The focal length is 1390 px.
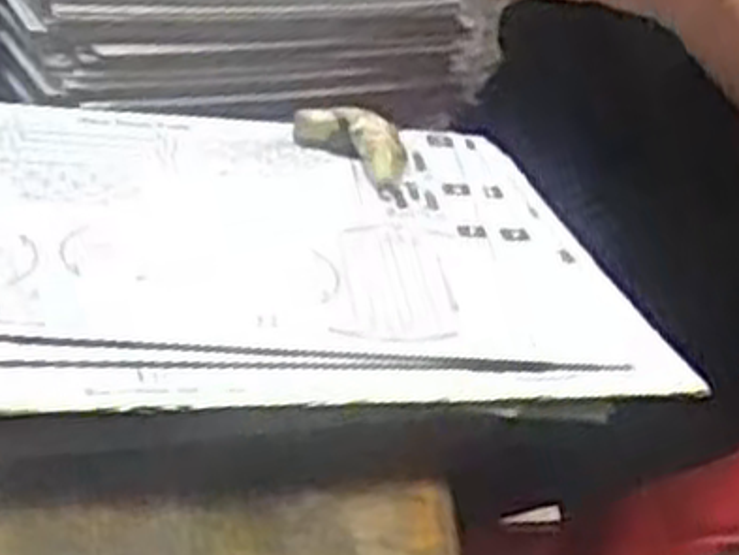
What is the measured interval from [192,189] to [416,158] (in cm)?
13.8

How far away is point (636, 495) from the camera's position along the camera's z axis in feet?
3.747

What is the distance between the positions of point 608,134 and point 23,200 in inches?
16.00

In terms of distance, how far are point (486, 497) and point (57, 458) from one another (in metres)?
0.501

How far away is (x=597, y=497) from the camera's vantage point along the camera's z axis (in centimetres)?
112.1

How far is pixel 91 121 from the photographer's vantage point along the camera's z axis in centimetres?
83.5

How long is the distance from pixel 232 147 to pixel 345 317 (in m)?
0.215

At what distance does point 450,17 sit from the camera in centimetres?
97.2

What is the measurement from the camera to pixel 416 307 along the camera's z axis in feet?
2.124

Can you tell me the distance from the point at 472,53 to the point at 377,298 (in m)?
0.373

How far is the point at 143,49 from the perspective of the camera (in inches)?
35.58

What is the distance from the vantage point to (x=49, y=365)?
57.1cm

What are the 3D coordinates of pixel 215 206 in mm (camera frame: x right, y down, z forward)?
(-82, -37, 745)

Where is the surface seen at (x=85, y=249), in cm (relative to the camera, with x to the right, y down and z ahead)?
(-13.9, -1.3, 67.9)

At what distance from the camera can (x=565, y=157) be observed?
0.940m

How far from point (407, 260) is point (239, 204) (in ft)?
0.335

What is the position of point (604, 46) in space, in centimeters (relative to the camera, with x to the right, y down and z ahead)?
(14.7, -14.3, 89.8)

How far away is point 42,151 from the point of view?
779 mm
